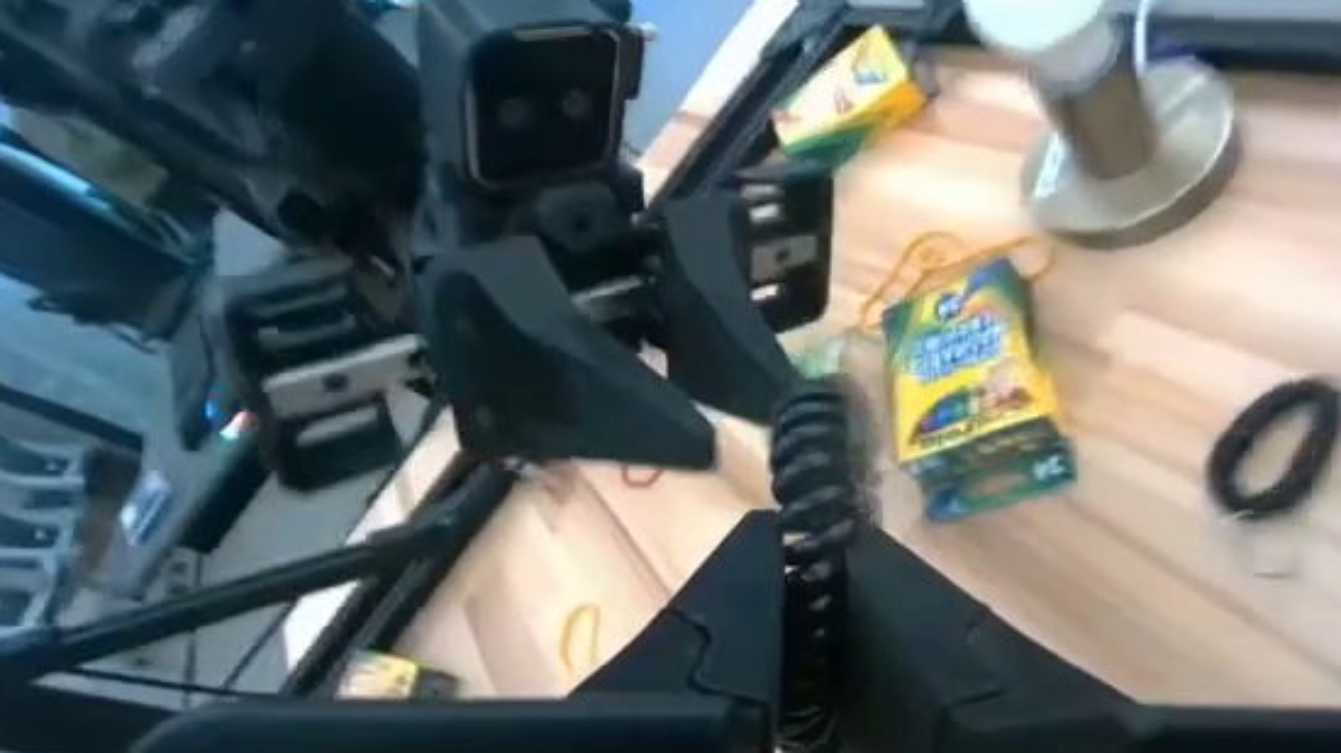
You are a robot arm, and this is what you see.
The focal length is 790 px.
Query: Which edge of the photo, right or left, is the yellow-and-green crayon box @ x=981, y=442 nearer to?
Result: right
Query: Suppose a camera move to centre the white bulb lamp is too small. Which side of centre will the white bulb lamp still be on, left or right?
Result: right
